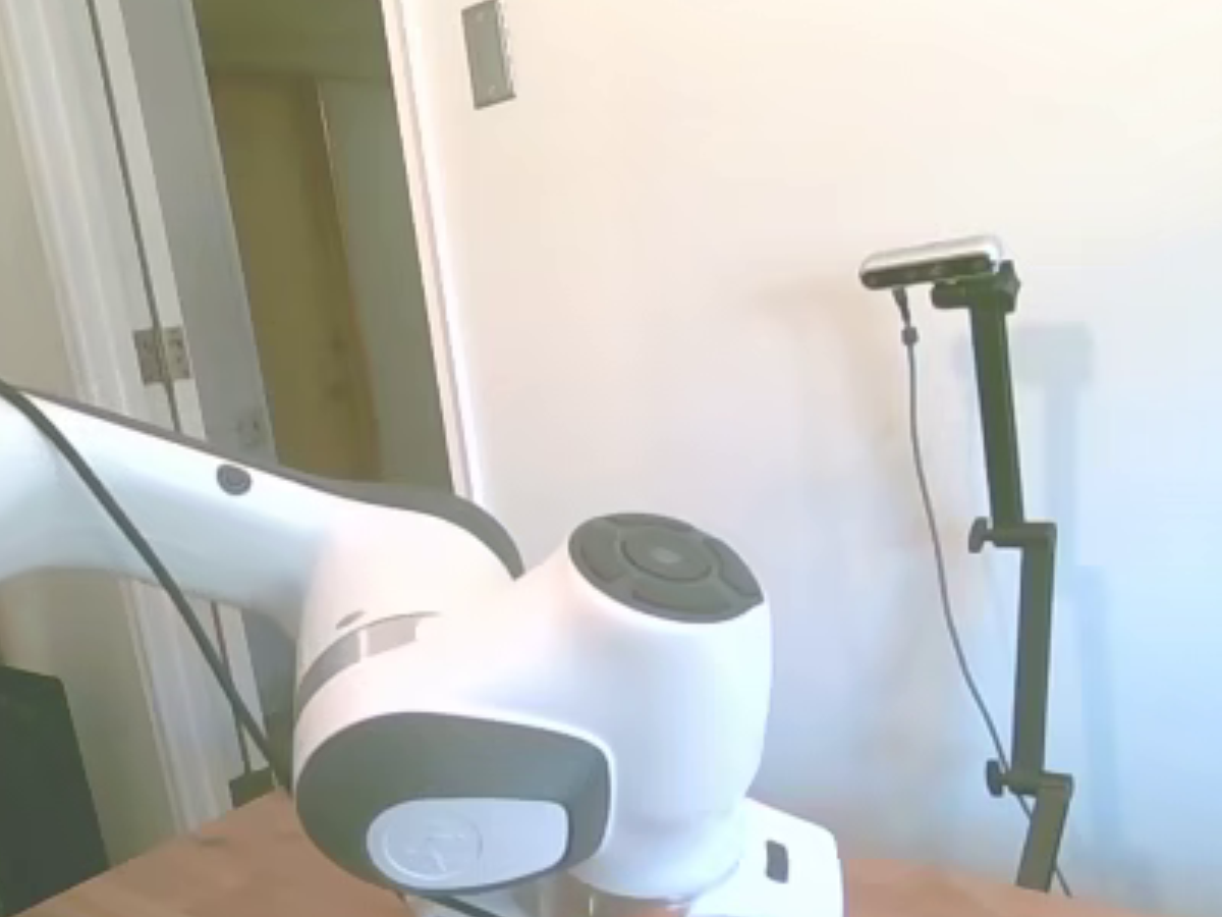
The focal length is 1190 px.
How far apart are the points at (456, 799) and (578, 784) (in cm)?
4.2
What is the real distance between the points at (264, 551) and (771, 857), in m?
0.243
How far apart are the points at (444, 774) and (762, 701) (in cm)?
11.8
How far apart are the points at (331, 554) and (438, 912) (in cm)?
16.3
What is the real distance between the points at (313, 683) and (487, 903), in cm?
14.2
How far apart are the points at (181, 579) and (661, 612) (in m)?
0.202
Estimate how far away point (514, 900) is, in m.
0.515
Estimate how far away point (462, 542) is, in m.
0.485
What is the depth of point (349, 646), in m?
0.429
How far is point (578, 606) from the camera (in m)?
0.397
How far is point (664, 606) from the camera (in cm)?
39.2
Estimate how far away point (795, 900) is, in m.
0.483
